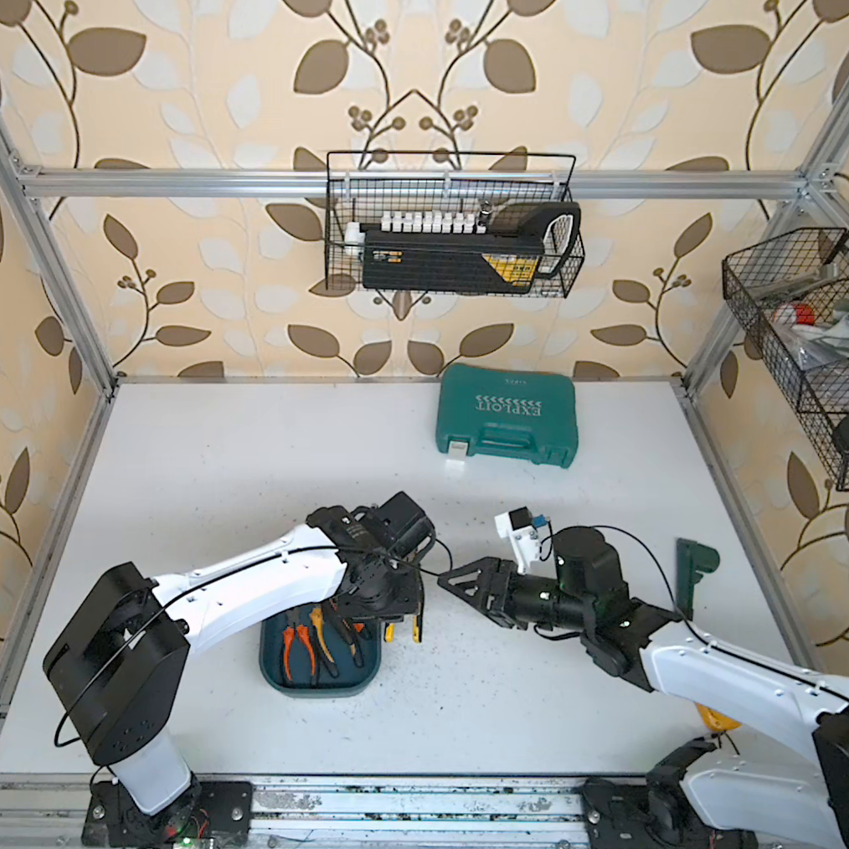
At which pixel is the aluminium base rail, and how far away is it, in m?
(301, 822), 0.762 m
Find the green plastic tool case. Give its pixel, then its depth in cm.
(481, 410), 112.2 cm
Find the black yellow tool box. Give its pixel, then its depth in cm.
(505, 258), 85.3 cm
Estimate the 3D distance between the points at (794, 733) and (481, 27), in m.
0.843
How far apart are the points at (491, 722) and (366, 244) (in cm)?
67.3
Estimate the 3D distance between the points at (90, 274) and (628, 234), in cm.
92.1
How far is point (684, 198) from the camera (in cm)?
98.1
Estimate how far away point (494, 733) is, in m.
0.824
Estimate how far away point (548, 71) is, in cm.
83.5
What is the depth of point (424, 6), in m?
0.774
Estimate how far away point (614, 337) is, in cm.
118.8
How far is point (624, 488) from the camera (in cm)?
107.1
